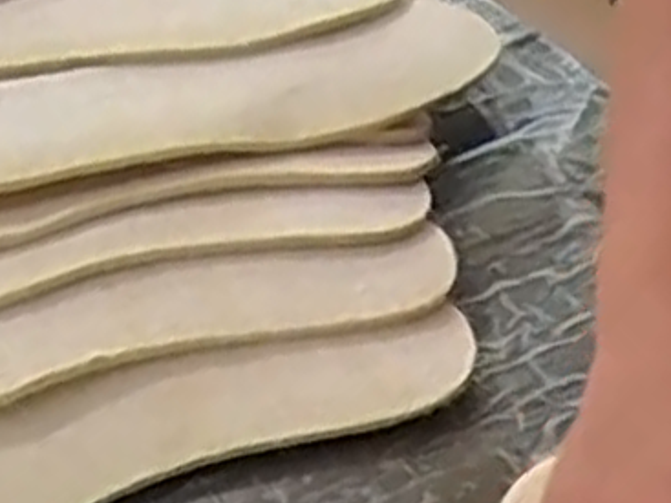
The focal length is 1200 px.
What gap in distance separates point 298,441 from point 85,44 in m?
0.221

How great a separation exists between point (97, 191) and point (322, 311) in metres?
0.108

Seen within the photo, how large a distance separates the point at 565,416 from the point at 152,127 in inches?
8.07

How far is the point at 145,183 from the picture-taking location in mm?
487

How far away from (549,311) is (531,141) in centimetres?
10.5

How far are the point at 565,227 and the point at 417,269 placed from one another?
3.09 inches

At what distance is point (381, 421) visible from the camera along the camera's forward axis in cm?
42.8

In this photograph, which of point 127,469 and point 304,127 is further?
point 304,127

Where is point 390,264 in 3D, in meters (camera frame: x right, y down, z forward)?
(0.021, 0.005, 0.467)

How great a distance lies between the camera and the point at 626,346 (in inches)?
13.64

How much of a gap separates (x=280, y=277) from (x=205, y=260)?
0.101 ft

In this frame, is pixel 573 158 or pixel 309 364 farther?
pixel 573 158

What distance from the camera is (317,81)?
524 mm

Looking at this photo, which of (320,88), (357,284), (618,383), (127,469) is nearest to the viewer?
(618,383)

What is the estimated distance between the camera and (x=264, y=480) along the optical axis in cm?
42.1

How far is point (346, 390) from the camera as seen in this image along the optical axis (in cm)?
43.0

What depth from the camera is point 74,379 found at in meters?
0.434

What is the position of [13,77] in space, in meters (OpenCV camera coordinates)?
(-0.143, -0.077, 0.525)

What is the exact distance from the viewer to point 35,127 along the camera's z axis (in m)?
0.502

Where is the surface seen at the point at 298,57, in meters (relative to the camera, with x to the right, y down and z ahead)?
(-0.016, -0.086, 0.534)

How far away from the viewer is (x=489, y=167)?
539 mm

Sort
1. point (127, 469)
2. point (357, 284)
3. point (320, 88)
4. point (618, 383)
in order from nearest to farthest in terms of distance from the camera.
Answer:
1. point (618, 383)
2. point (127, 469)
3. point (357, 284)
4. point (320, 88)
